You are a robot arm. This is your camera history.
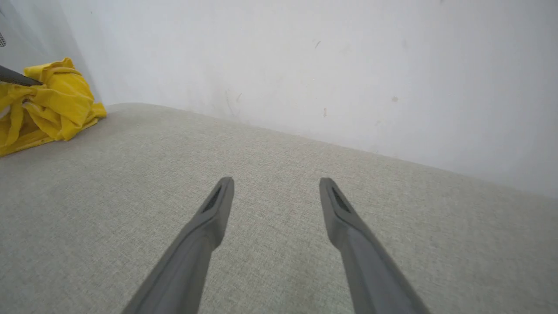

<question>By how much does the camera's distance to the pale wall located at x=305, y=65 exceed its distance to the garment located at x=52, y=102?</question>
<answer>5.3 inches, approximately.</answer>
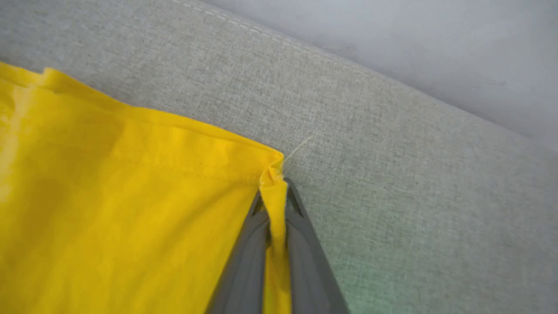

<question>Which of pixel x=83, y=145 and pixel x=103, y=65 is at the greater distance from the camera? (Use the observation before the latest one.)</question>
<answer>That would be pixel x=103, y=65.</answer>
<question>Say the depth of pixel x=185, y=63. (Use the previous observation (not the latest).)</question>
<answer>The camera is 23.2 inches from pixel x=185, y=63.</answer>
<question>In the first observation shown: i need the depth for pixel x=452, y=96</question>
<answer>Its depth is about 13.5 inches.</answer>
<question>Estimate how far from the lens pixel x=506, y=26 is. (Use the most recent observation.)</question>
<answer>Approximately 6.1 inches.</answer>
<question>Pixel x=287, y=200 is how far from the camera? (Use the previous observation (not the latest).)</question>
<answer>Approximately 8.1 inches.</answer>
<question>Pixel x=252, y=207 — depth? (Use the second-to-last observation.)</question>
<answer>Its depth is about 7.8 inches.</answer>
